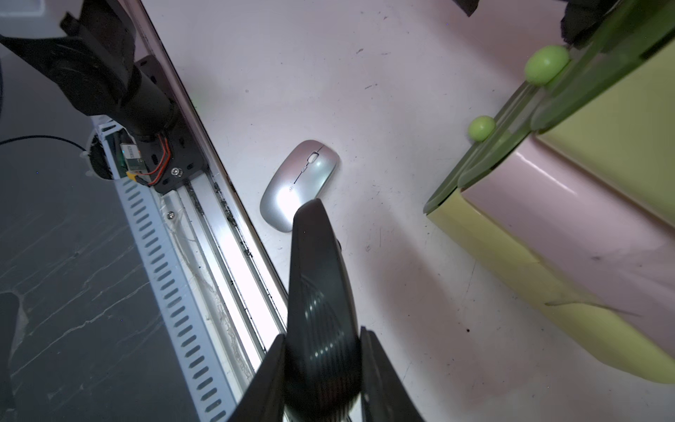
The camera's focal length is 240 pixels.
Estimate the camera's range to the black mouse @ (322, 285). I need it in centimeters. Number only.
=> 9.2
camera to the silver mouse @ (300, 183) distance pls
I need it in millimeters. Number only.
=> 268
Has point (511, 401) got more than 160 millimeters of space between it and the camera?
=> yes
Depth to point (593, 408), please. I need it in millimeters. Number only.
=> 219
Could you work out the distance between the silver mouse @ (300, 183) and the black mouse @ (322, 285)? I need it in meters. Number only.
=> 0.186
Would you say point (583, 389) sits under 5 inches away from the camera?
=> no
